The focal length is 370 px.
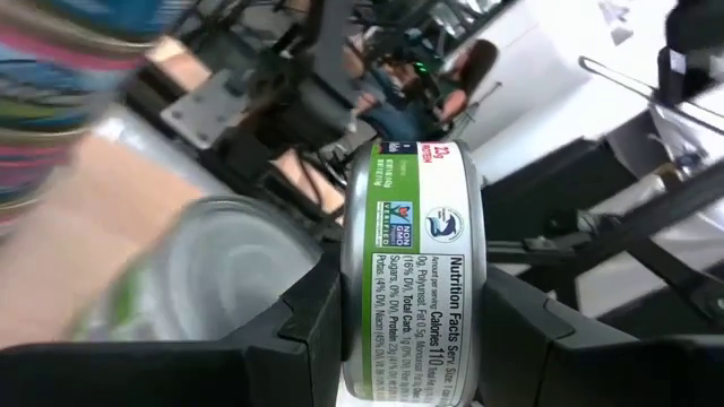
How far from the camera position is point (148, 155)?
1.014 ft

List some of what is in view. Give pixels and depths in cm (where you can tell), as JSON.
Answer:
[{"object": "silver-lidded tin", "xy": [192, 283]}, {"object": "green-labelled tuna tin", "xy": [416, 271], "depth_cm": 8.3}]

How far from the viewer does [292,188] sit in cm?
41.4

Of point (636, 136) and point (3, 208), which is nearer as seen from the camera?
point (3, 208)

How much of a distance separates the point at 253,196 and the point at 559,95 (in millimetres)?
3921

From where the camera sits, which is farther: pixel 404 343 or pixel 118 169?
pixel 118 169

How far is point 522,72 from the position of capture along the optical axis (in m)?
3.526

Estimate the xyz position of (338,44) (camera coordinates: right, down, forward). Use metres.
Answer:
(-0.026, -0.158, 0.356)

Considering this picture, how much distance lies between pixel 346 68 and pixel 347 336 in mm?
318

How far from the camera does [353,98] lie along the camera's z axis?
1.167ft

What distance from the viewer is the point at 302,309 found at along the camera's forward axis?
0.070 m

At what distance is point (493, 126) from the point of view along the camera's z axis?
3792 millimetres

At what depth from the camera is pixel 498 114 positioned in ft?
12.244

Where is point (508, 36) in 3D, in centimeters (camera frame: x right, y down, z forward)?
(133.1, -158.5, 338.7)

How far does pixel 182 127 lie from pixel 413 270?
33.6 centimetres

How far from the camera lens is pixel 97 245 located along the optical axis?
0.182 m

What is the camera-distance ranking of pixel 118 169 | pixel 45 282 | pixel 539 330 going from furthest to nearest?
pixel 118 169, pixel 45 282, pixel 539 330

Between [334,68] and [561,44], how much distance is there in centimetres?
383.2
